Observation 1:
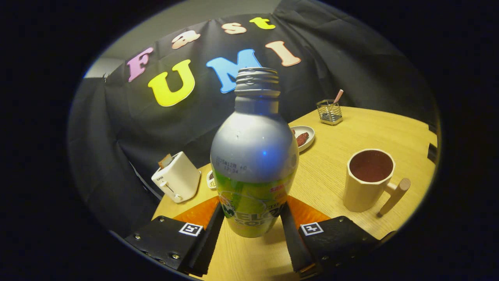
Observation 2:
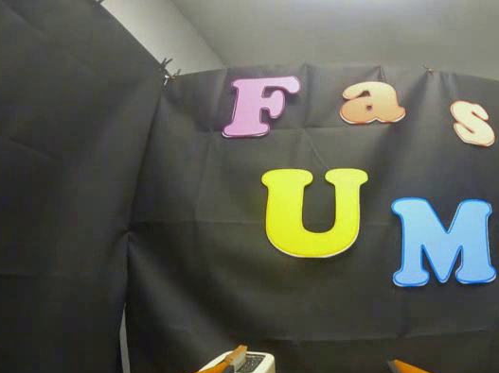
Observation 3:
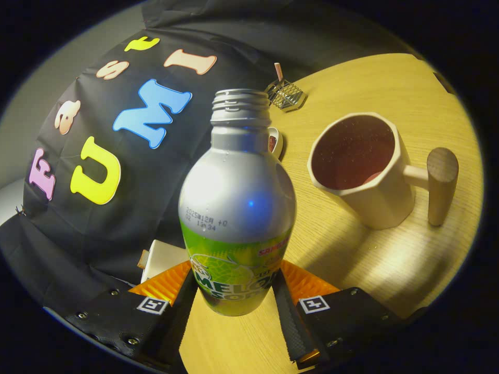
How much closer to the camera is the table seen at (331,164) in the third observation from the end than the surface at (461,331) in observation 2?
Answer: 31.9 cm.
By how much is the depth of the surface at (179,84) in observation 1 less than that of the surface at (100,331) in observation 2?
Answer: 13.2 cm.
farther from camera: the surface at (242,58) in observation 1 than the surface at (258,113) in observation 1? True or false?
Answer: True.
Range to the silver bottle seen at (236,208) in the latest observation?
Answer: Around 7.1 cm.
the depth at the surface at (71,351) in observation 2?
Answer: Around 59.7 cm.
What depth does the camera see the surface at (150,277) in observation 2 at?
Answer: Around 86.5 cm.
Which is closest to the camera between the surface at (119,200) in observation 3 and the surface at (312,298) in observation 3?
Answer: The surface at (312,298) in observation 3.
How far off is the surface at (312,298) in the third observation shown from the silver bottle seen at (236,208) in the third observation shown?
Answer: Around 7.4 cm.
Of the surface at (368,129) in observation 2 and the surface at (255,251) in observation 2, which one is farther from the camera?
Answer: The surface at (368,129) in observation 2.
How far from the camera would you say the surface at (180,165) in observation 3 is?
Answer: Around 69.5 cm.
